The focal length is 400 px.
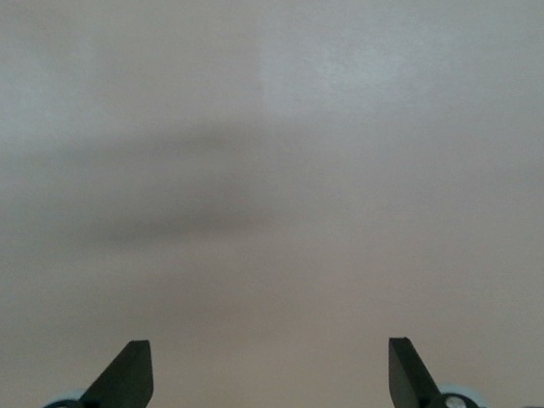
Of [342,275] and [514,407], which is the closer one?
[342,275]

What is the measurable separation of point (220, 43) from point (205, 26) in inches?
1.09

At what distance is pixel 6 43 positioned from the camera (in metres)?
0.527

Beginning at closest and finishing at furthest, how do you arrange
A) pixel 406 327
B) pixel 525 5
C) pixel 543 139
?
pixel 525 5, pixel 543 139, pixel 406 327

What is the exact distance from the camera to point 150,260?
599 millimetres

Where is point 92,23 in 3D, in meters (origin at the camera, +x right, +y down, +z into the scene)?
(-0.226, -0.229, 0.517)

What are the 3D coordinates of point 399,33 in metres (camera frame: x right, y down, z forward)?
(0.164, -0.220, 0.502)

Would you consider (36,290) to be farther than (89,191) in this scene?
Yes

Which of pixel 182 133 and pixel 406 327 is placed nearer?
pixel 182 133

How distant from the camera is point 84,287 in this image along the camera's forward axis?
0.612 m

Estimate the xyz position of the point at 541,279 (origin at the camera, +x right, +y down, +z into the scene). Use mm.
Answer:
(411, 116, 585)

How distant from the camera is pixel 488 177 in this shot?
1.793ft

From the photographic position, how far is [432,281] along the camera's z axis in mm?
591

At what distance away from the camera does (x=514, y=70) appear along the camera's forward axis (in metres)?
0.507

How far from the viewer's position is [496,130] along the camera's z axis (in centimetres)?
52.9

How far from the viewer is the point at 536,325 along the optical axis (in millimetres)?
605

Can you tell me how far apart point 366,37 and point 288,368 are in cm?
50.2

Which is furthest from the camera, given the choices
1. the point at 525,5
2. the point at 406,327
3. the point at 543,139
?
the point at 406,327

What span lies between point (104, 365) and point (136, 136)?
36.5 centimetres

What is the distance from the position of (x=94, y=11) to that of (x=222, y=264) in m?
0.373

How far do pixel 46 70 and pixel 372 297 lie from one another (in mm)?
549

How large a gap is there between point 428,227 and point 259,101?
30.0cm

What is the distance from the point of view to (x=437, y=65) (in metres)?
0.510
